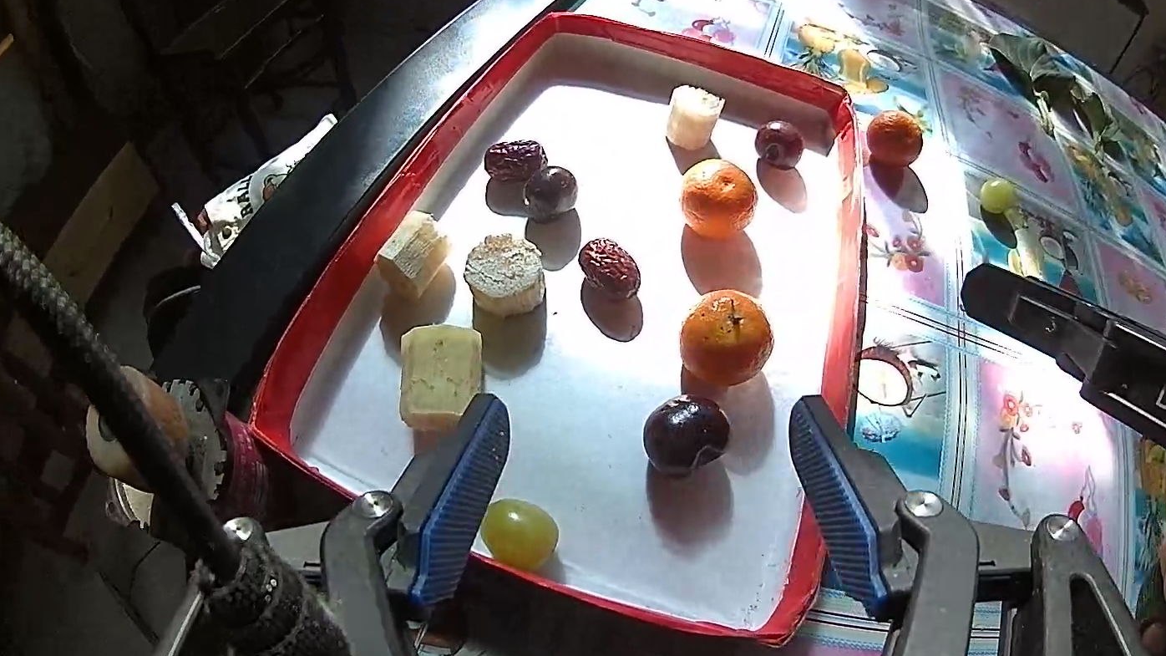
With zero at the image's left edge, would a horizontal ruler reading at the green grape near (518, 533) exceed one at the mandarin near (727, 341)? Answer: No
A list of the two items meant to run from right to left was accidentally written left to right. Which item heads that mistaken list, the mandarin near (727, 341) or the green grape near (518, 533)? Answer: The green grape
If your eyes travel down the frame, which of the mandarin near (727, 341) or the green grape near (518, 533) is the final one they meet? Answer: The green grape
